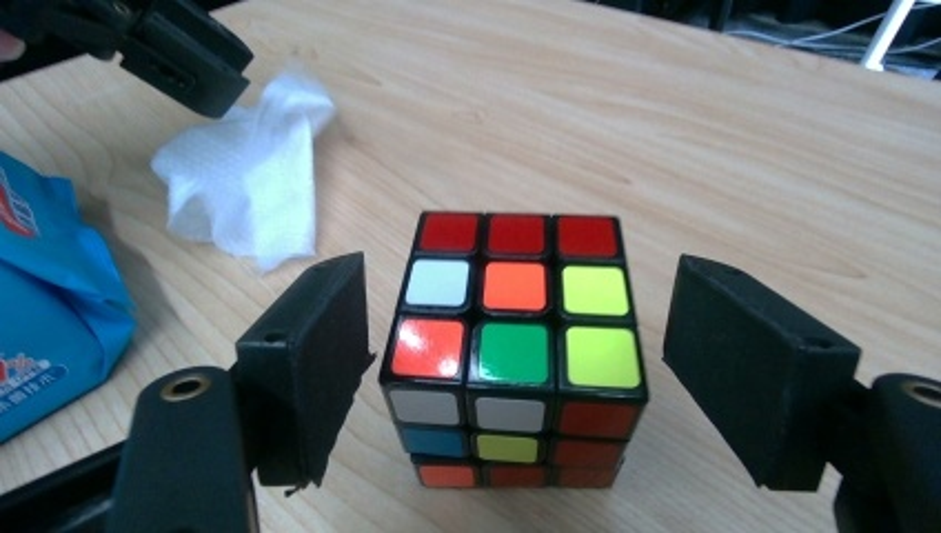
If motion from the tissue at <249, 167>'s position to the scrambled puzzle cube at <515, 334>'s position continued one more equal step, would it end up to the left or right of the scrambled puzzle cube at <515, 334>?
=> Right
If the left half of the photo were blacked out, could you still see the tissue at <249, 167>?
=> No
